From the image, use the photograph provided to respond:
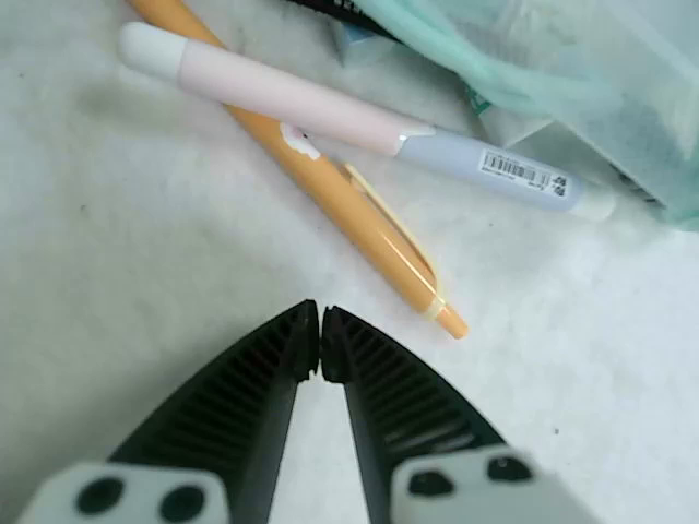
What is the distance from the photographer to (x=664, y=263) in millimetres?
148

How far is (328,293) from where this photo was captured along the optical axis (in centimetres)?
13.5

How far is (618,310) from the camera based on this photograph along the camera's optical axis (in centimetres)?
14.5

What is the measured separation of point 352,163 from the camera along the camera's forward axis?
5.40 inches

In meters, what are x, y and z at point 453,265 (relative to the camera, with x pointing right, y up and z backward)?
(0.026, -0.001, -0.140)

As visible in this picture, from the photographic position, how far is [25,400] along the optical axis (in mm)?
121

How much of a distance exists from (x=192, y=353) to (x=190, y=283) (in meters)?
0.018

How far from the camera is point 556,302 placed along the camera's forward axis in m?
0.142

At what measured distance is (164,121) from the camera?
13.2cm

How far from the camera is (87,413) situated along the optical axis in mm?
123

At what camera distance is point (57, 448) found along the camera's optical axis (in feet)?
0.397

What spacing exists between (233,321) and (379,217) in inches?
1.86

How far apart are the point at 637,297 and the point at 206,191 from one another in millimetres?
127

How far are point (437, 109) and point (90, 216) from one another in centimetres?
9.9

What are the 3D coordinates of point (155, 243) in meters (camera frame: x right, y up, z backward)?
(-0.054, 0.005, -0.129)

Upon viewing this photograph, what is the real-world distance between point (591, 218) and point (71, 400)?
149 millimetres

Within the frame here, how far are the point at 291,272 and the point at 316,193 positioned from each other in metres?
0.022

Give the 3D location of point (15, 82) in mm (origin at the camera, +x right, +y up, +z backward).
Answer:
(-89, 46, -126)
